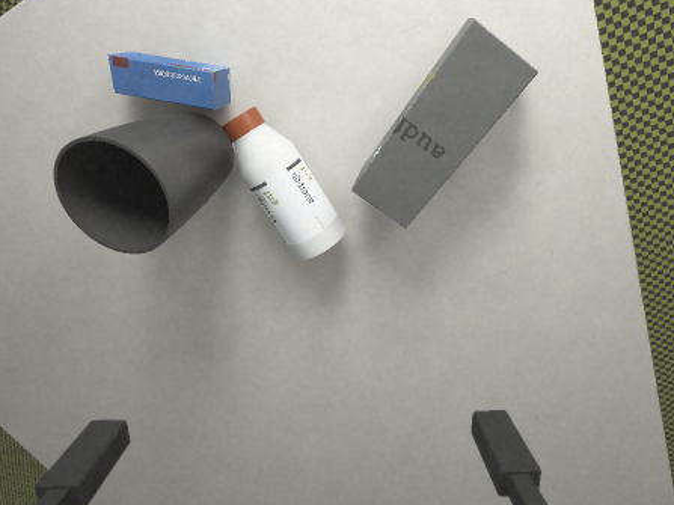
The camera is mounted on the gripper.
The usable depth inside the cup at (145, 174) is 103 mm.
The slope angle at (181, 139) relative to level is 87°.
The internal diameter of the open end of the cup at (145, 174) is 73 mm.
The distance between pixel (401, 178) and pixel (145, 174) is 207 mm.
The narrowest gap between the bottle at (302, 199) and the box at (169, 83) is 12 mm.
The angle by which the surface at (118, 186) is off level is 87°.
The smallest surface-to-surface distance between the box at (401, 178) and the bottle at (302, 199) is 33 mm.
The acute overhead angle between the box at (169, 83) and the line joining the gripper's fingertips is 6°.
